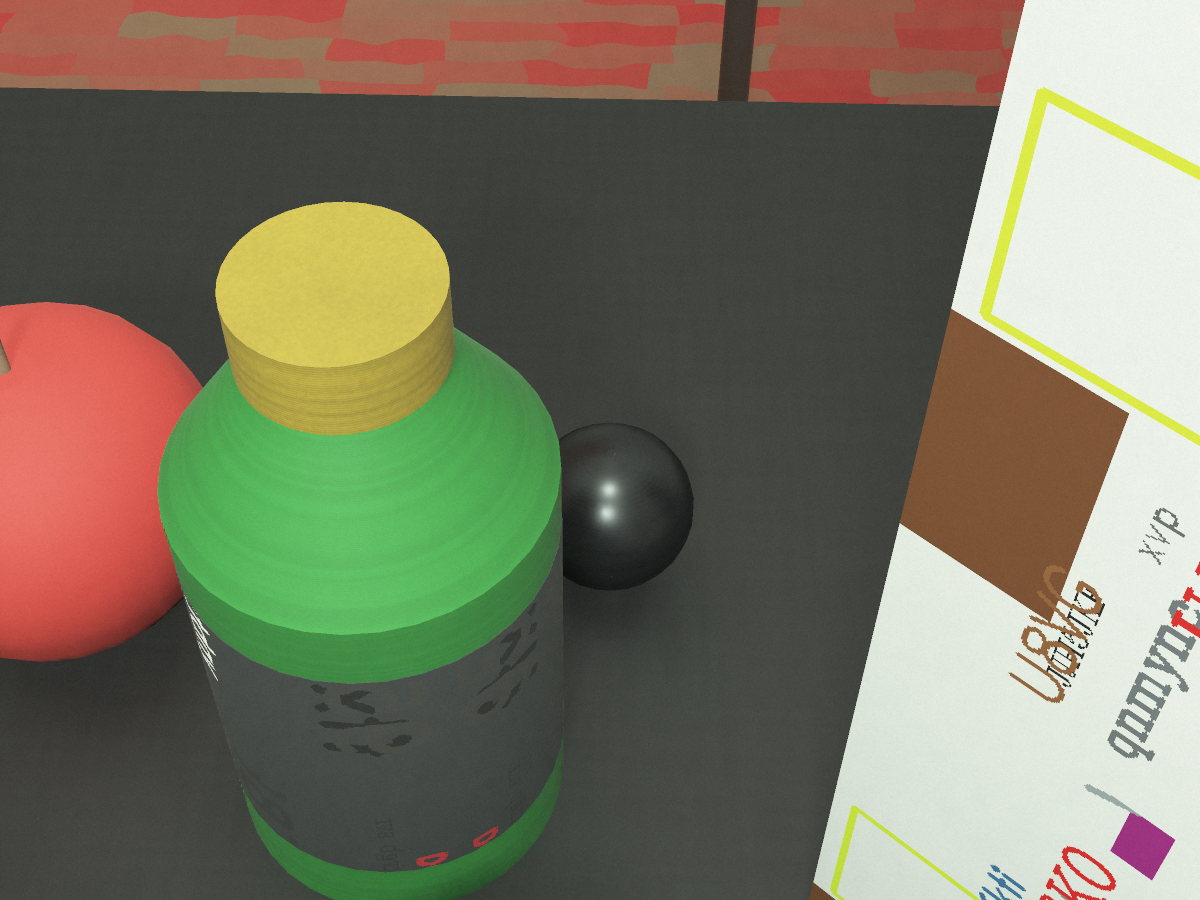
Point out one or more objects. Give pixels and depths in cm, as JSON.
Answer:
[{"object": "bottle", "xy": [372, 562], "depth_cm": 23.3}]

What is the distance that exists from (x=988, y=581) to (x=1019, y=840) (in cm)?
4.8

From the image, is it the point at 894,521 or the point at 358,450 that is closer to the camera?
the point at 358,450

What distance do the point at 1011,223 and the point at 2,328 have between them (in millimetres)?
201

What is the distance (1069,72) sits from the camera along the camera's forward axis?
0.15 metres

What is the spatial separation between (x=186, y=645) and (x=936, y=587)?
0.575 ft

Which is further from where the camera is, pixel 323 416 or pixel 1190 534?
pixel 323 416

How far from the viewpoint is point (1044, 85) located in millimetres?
154

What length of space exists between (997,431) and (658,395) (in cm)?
19.5

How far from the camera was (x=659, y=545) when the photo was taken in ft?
1.07

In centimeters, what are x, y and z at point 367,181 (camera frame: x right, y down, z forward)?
(-5.6, -6.5, 42.1)

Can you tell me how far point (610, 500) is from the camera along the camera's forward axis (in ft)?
1.06

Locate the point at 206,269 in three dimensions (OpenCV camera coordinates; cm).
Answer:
(-9.0, -4.1, 40.1)

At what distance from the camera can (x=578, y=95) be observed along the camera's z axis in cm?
168.4

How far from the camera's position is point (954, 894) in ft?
0.83

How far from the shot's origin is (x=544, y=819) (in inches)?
12.24

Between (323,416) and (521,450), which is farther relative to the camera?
(521,450)

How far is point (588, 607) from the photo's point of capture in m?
0.34
